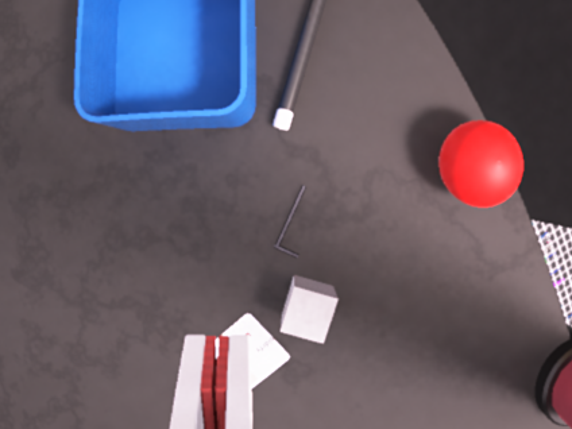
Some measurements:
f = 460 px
Depth reading at the hex key seen at 286,224 (millimetres)? Roughly is fine. approx. 370 mm
Where along the depth axis is the ball seen at 480,163, counting from the camera (millimetres)? Roughly is fine. approx. 304 mm
What's the z-distance of the surface at 166,109 from the camera (millimetres)? Roughly is fine. approx. 365 mm
Is the surface at 499,27 or is the surface at 132,270 the farther one from the camera? the surface at 499,27
In this picture, how far from the camera is the marker seen at 302,53 (millimetres)? Roughly is fine. approx. 350 mm
How far back from the lens is the bin seen at 167,37 (millimetres)? Roughly is fine. approx. 360 mm
